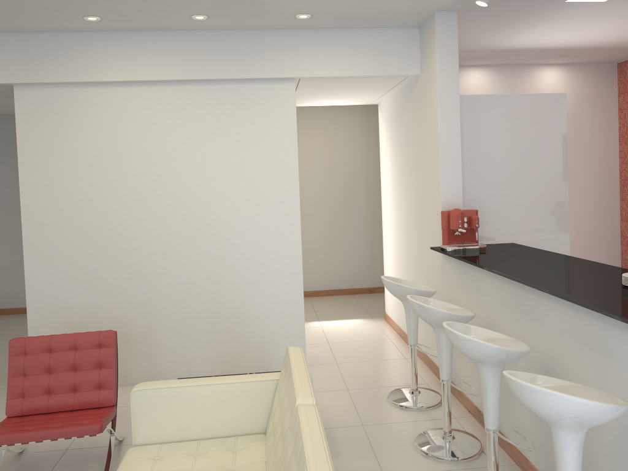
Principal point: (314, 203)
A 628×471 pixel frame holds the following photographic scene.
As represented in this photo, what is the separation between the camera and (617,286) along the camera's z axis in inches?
108

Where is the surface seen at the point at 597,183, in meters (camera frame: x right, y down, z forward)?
(3.66, -0.26, 7.02)

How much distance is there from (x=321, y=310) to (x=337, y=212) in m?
1.66

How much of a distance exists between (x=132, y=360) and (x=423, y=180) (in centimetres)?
316

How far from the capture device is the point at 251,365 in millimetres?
5073

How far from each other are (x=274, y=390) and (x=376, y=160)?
6.04 m

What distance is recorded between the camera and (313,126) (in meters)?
8.50

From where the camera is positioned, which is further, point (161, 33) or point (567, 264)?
point (161, 33)

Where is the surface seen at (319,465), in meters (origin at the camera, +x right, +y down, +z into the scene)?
(0.02, 0.81, 1.68)

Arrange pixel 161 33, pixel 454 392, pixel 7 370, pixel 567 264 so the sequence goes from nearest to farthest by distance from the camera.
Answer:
pixel 567 264 → pixel 454 392 → pixel 161 33 → pixel 7 370

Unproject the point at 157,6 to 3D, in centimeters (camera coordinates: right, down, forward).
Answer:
(-120, -151, 417)

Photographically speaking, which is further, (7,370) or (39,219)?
(7,370)

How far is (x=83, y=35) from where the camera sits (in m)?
4.75

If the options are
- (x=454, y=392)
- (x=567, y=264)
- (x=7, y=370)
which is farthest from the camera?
(x=7, y=370)

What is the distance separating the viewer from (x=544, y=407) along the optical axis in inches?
78.9

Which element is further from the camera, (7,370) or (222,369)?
(7,370)

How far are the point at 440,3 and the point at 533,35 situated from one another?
5.35 ft

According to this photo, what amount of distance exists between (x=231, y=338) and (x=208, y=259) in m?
0.77

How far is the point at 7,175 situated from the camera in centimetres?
809

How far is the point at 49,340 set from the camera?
3.73 metres

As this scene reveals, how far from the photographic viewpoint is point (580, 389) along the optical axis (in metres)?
2.25

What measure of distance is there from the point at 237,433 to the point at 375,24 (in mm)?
3579

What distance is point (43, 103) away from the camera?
4822 mm
